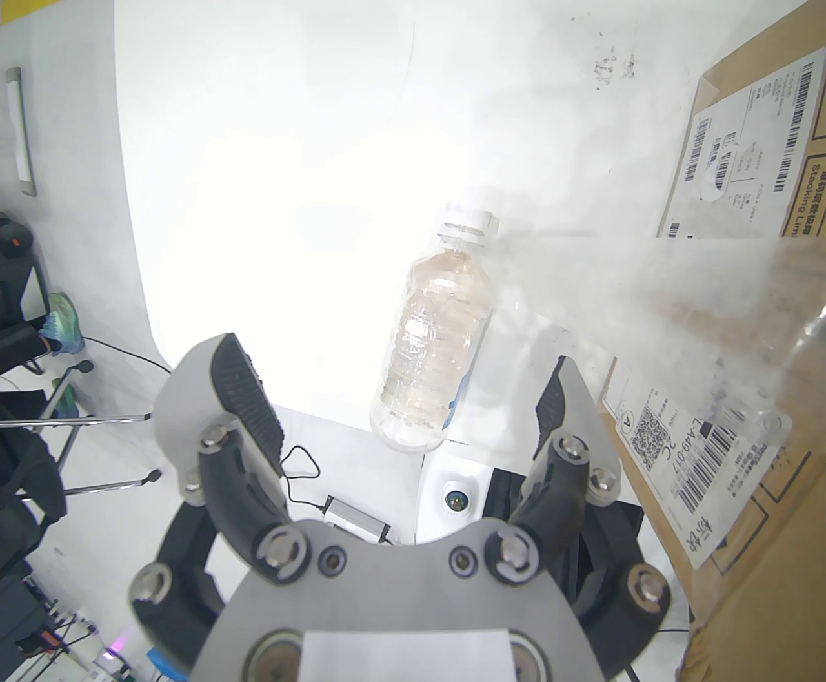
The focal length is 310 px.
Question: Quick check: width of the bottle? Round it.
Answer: about 6 cm

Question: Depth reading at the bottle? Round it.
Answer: about 20 cm

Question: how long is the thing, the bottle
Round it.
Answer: about 18 cm

